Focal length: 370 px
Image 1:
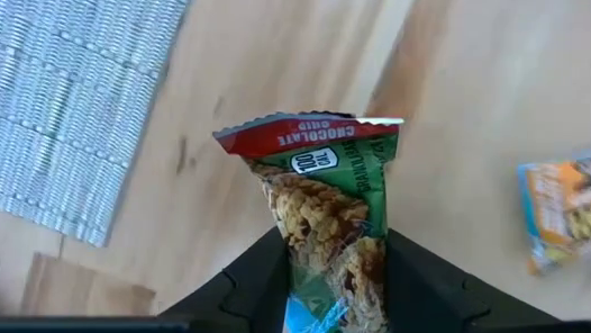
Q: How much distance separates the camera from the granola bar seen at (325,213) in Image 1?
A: 8.6 centimetres
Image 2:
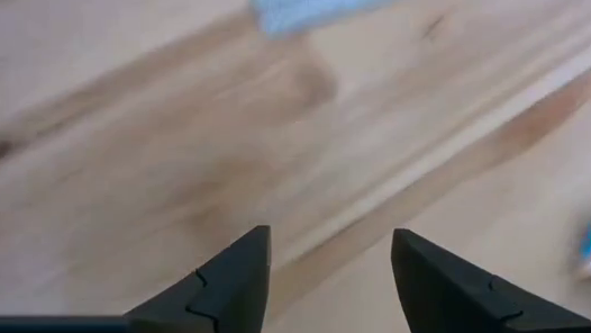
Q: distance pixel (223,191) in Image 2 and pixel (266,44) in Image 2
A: 5.6 centimetres
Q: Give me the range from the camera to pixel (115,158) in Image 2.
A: 12.1 centimetres
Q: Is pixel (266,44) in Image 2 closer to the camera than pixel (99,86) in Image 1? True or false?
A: false
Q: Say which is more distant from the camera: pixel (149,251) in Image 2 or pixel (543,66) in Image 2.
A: pixel (543,66) in Image 2
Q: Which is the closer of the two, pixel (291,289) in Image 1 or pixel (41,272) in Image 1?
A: pixel (291,289) in Image 1
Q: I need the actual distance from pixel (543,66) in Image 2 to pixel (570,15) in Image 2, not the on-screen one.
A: 3.2 centimetres
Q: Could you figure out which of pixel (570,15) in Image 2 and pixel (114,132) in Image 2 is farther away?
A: pixel (570,15) in Image 2
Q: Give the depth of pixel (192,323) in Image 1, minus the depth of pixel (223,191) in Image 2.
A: -9.2 centimetres
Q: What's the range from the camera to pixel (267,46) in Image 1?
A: 11.5 centimetres
